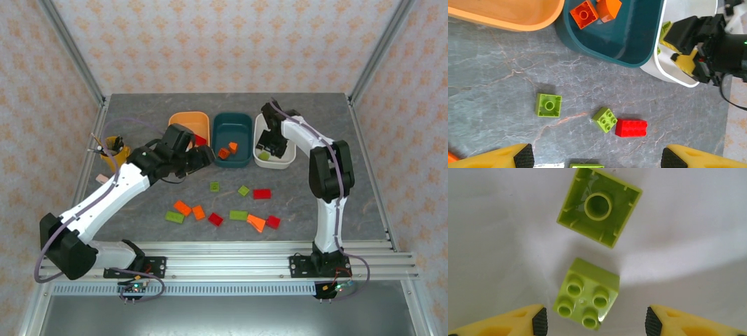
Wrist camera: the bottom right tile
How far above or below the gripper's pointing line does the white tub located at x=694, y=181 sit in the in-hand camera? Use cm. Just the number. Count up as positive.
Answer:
5.5
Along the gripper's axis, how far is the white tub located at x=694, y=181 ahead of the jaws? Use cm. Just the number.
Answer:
3.8
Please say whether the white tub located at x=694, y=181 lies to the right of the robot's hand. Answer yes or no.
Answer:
Yes.
